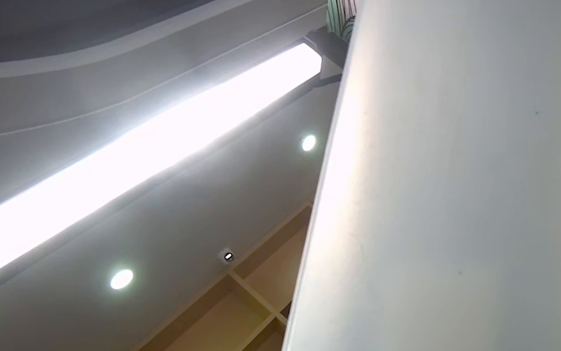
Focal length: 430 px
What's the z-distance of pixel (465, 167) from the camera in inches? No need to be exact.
That's 4 in.
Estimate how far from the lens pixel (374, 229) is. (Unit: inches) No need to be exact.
Roughly 4 in from the viewpoint.
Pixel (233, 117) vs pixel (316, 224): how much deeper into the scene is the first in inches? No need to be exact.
Estimated 24 in.
